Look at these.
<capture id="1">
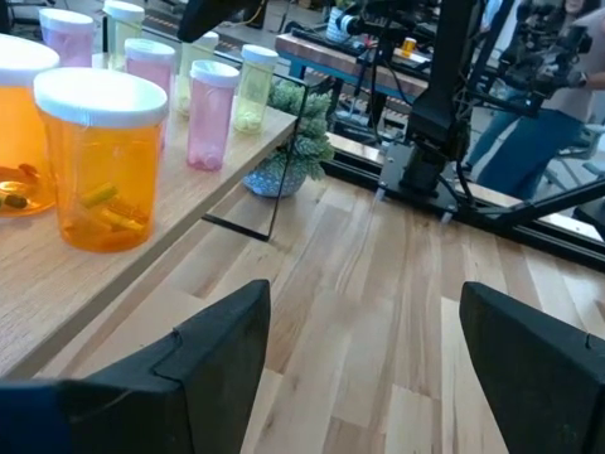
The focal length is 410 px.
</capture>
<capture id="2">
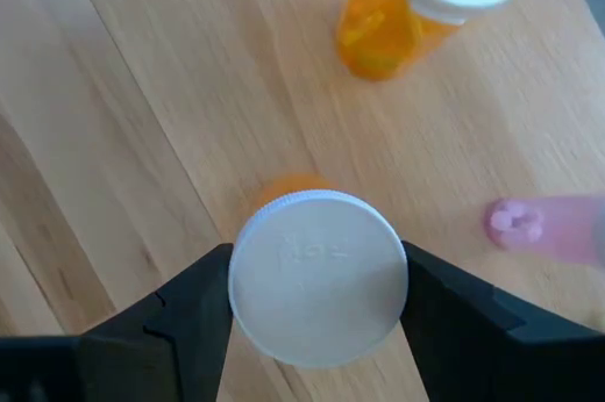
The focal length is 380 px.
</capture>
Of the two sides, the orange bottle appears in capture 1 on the left.
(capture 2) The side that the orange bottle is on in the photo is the right.
